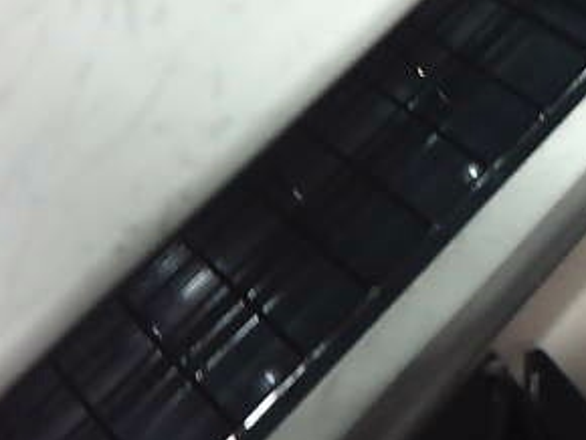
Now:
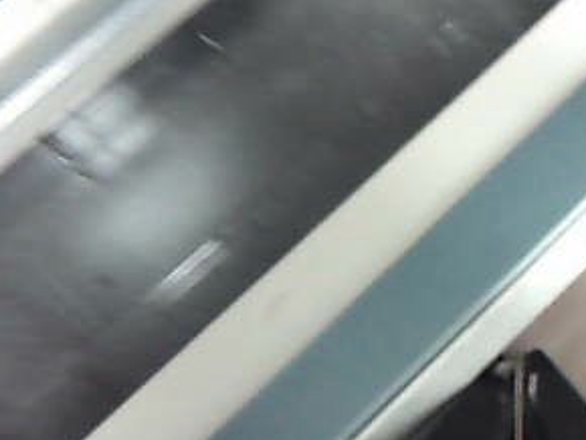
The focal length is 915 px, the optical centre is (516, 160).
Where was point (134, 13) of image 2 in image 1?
hidden
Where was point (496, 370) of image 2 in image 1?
on the gripper
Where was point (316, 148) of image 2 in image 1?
out of view
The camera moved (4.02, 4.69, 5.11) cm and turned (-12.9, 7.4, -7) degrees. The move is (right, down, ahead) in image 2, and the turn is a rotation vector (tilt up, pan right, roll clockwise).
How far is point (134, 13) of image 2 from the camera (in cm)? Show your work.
Same point in image 1: hidden, so can't triangulate
Depth by eye ≈ 24.7 cm
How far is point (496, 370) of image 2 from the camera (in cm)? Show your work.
Same point in image 1: it moves with the camera, so can't triangulate
Depth by eye ≈ 11.0 cm
